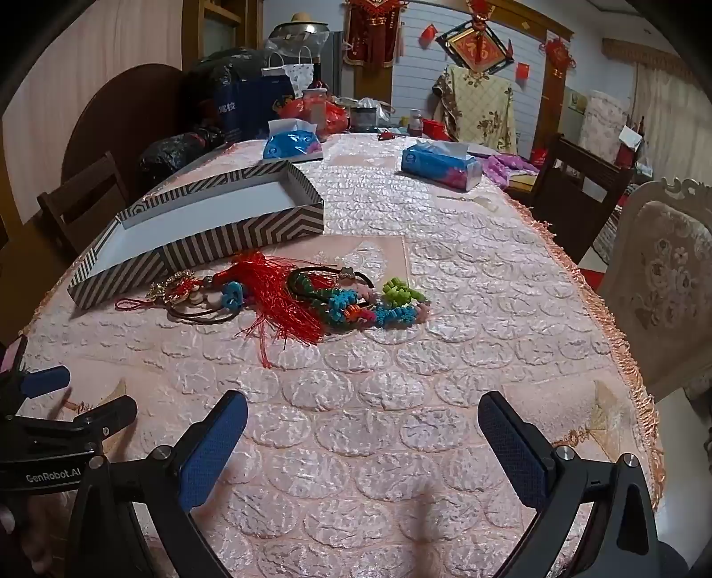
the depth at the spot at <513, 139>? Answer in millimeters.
2165 millimeters
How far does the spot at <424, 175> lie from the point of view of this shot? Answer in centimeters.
44.3 centimeters
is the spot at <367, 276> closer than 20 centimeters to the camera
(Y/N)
N
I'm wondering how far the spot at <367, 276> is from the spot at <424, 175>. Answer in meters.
0.321 meters
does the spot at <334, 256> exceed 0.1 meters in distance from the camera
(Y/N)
Y
